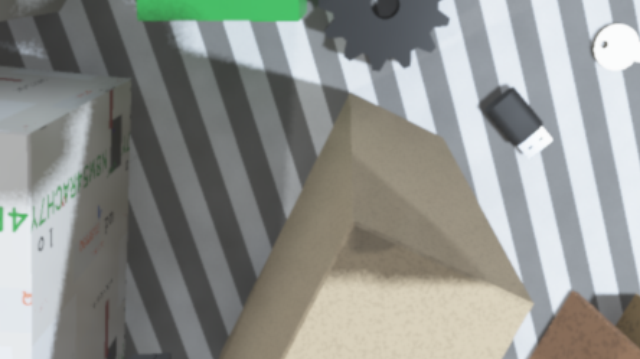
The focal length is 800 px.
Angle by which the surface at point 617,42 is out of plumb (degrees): 90°
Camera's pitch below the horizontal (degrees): 75°
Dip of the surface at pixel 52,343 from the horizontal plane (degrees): 90°
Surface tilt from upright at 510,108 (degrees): 89°
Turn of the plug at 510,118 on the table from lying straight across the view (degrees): 48°
